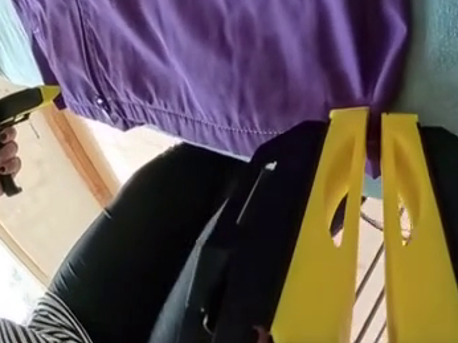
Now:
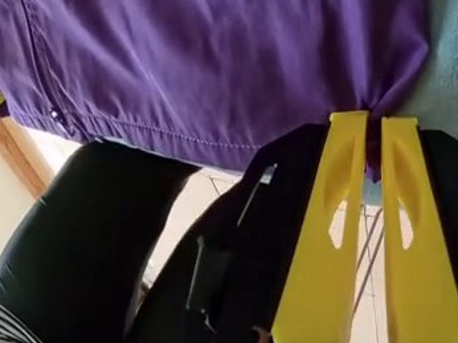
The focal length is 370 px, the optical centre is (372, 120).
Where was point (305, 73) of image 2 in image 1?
[303, 60]
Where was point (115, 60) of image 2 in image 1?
[150, 50]
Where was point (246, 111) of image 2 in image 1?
[253, 97]
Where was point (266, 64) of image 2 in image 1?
[270, 51]
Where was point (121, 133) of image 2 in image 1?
[154, 119]
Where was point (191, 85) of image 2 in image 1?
[208, 71]
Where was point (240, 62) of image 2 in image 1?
[248, 50]
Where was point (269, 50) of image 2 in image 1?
[272, 38]
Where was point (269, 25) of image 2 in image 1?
[271, 14]
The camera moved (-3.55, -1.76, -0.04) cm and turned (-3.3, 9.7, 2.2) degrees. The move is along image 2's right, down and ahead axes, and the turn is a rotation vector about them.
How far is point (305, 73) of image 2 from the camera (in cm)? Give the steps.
Match in image 1: (303, 60)
Lens distortion: small
Corrected for the turn = (303, 60) rotated by (3.3, -9.7, -2.2) degrees = (231, 38)
Parallax in x = 231 − 305 = -74 px
Pixels from centre = 231 − 372 = -141 px
Depth = (focal length × move right − pixels from centre × move ahead) ÷ parallax = (370 × (-3.55) − (-141) × (-0.04)) ÷ (-74) = (-1313.5 − 5.64) ÷ (-74) = -1319.14 ÷ (-74) = 17.8 cm
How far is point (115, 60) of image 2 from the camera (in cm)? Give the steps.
Match in image 1: (150, 50)
Lens distortion: too large to triangulate
Depth by eye ≈ 21.3 cm
